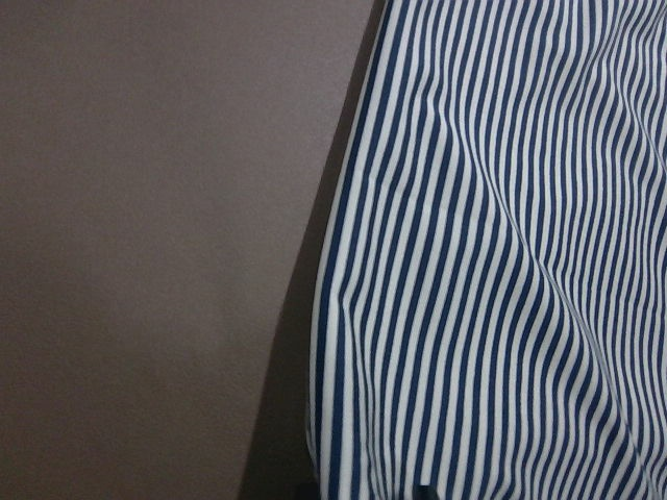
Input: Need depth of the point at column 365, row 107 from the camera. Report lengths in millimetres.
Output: 177
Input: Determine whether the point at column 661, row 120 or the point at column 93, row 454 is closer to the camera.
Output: point at column 93, row 454
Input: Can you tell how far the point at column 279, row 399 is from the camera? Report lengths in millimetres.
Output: 154
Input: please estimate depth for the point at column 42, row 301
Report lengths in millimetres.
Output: 131
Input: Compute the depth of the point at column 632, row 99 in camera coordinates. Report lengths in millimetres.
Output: 243
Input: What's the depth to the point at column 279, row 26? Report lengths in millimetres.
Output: 172
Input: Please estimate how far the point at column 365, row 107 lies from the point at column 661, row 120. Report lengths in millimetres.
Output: 175
